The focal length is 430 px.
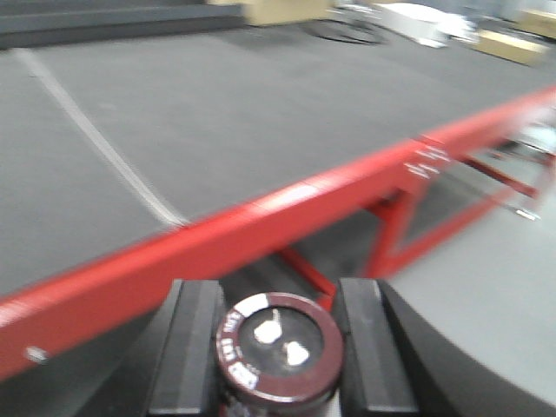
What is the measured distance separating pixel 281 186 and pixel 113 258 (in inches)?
10.98

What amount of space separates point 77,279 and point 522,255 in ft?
8.60

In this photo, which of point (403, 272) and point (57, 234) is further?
point (403, 272)

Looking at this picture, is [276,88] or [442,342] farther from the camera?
[276,88]

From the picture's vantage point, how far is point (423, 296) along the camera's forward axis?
2.18 m

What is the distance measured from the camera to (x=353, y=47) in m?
1.48

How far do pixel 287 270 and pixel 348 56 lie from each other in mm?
1213

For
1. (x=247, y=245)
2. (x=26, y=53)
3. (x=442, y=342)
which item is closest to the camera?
(x=442, y=342)

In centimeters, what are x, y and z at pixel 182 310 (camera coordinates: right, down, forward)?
(-2.2, 2.7, 10.1)

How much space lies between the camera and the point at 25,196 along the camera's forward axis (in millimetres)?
587

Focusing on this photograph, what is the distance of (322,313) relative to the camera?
107 mm

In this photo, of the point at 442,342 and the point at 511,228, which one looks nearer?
the point at 442,342

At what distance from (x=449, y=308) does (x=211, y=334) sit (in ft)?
7.45

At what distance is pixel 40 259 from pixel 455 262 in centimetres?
231.2

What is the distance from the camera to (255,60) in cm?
124.9

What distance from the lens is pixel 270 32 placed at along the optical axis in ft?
4.86

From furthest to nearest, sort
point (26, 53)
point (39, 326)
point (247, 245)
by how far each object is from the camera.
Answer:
point (26, 53), point (247, 245), point (39, 326)

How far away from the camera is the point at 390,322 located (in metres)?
0.10

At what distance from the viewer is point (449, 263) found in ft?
7.88

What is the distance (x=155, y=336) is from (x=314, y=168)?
26.12 inches

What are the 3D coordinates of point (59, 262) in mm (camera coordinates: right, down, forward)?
(-247, 77, 493)

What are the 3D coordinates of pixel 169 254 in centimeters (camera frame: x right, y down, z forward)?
(-13.7, 7.6, 54.6)

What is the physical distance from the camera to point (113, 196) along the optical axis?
2.005 feet
